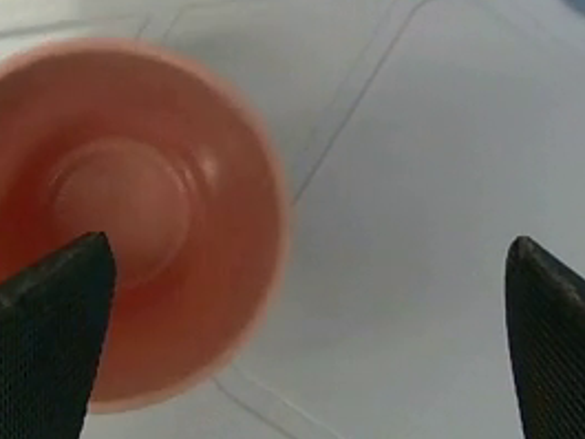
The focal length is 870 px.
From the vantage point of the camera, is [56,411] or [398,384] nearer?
[56,411]

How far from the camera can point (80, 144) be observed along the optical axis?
0.31m

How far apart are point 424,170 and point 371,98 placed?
0.121ft

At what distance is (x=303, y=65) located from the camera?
344 mm

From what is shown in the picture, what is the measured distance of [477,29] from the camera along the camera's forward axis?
35.7 centimetres

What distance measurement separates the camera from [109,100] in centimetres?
25.8

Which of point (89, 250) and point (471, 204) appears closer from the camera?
point (89, 250)

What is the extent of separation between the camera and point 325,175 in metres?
0.34

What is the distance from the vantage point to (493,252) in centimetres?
35.7

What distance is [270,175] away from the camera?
0.704ft

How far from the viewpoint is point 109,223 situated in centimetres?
32.8

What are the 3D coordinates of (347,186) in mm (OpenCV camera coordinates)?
(22, -14, 347)

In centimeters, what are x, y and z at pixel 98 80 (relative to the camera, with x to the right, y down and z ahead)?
(-5.2, -3.7, 23.3)

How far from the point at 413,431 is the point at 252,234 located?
155 mm

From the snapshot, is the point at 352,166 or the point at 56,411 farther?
the point at 352,166

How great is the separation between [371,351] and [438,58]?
122mm

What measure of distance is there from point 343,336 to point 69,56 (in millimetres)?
180

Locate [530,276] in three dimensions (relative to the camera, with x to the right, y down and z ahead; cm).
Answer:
(3.5, 0.8, 12.5)

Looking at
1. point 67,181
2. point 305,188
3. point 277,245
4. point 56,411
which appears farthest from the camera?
point 305,188

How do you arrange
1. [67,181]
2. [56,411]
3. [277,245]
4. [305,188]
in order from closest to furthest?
[56,411], [277,245], [67,181], [305,188]

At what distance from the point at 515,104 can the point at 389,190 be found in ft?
0.22

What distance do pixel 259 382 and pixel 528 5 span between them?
0.19 metres

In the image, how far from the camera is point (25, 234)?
0.29 m
